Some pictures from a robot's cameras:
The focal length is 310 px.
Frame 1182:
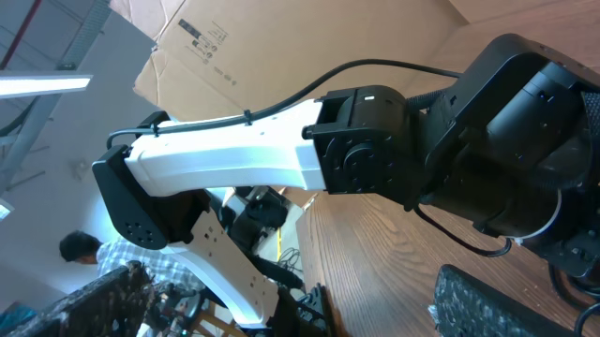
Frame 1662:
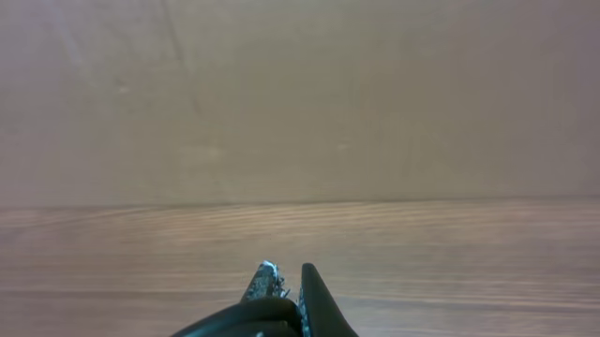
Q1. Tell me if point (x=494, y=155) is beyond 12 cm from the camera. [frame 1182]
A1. yes

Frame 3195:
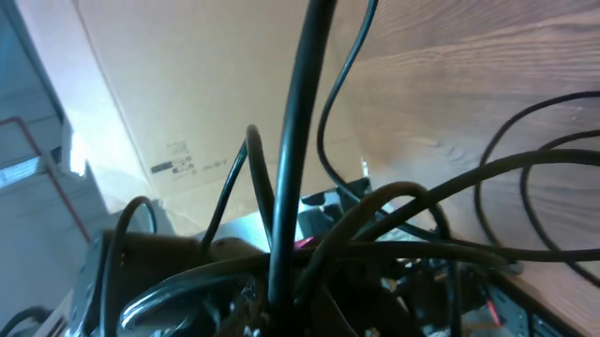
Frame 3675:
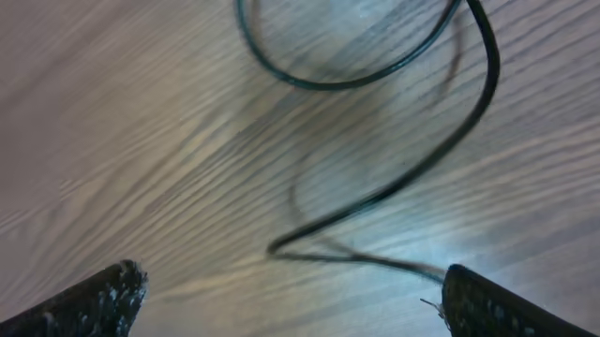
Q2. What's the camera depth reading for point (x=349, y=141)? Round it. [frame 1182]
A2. Estimated at 20 cm.

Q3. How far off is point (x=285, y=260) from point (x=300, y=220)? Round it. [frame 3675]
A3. I get 4 cm.

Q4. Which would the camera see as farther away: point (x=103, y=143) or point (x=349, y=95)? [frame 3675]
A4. My answer is point (x=103, y=143).

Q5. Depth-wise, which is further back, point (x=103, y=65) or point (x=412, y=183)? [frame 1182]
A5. I'd go with point (x=103, y=65).

